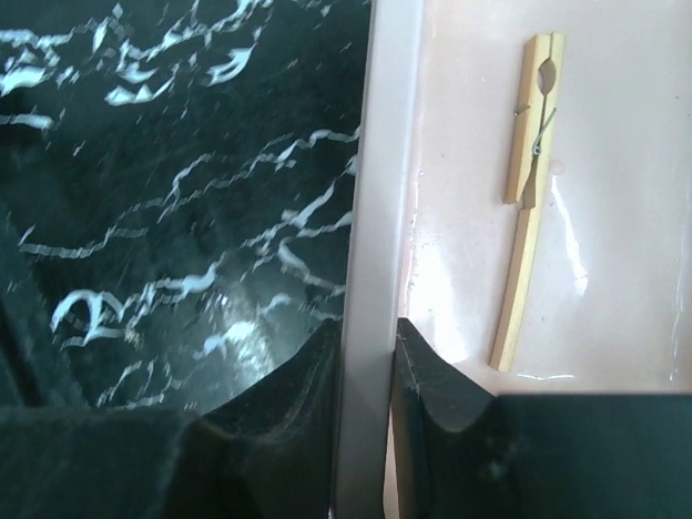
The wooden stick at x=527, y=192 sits 9.8 in from the camera.
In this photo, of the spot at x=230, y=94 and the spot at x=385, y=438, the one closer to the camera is the spot at x=385, y=438.
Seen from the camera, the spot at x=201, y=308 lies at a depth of 10.2 in.
